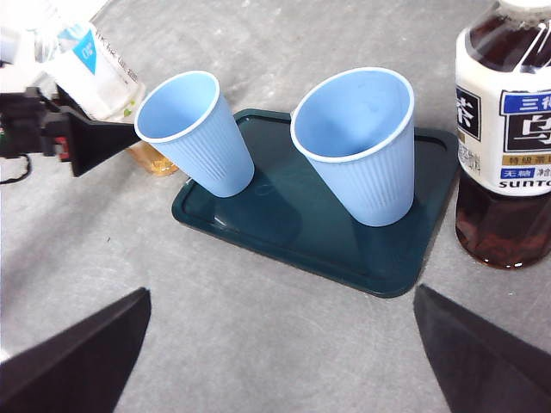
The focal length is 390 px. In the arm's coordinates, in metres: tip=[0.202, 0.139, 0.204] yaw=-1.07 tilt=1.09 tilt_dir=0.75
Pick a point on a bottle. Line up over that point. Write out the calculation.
Bottle: at (504, 51)
Spot straight below the gripper: (398, 410)
Gap right in the picture ≈ 0.091 m
Gap up in the picture ≈ 0.089 m
Picture right, in the arm's axes = (cos(yaw), sin(yaw)) = (cos(-1.07), sin(-1.07)) = (0.480, -0.877)
Picture up, in the arm's axes = (-sin(yaw), cos(yaw)) = (0.877, 0.480)
Move = gap right × picture right + gap up × picture up = 0.091 × (0.480, -0.877) + 0.089 × (0.877, 0.480) = (0.122, -0.037) m
New position = tip + move = (0.202, 0.139) + (0.122, -0.037) = (0.324, 0.102) m
Distance to move = √(0.122² + (-0.037)²) = 0.127 m
Lined up before the move (within 0.02 m)? 0.127 ≥ 0.02, so no
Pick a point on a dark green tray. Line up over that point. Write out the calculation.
Dark green tray: at (287, 217)
Spot straight below the gripper: (398, 410)
Gap right in the picture ≈ -0.070 m
Gap up in the picture ≈ 0.165 m
Picture right, in the arm's axes = (cos(yaw), sin(yaw)) = (cos(-1.07), sin(-1.07)) = (0.480, -0.877)
Picture up, in the arm's axes = (-sin(yaw), cos(yaw)) = (0.877, 0.480)
Move = gap right × picture right + gap up × picture up = -0.070 × (0.480, -0.877) + 0.165 × (0.877, 0.480) = (0.111, 0.141) m
New position = tip + move = (0.202, 0.139) + (0.111, 0.141) = (0.313, 0.280) m
Distance to move = √(0.111² + 0.141²) = 0.179 m
Lined up before the move (within 0.02 m)? 0.179 ≥ 0.02, so no
